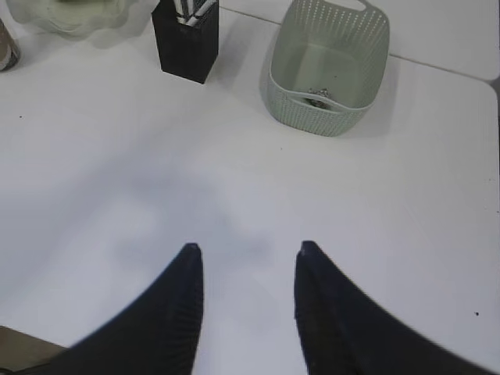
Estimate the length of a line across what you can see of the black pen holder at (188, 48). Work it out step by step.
Actual size ≈ 9.6 cm
Opposite edges: (156, 41), (218, 41)
Size in pixels = 218 - 156 = 62 px
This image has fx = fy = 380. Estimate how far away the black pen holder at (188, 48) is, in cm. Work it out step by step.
Distance from the camera = focal length × actual size / size in pixels = 380 × 9.6 / 62 = 58.8 cm
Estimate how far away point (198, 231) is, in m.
0.494
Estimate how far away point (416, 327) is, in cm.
46.0
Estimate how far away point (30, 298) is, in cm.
44.4
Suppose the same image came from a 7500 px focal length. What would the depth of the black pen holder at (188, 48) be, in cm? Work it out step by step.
Distance from the camera = focal length × actual size / size in pixels = 7500 × 9.6 / 62 = 1161.3 cm
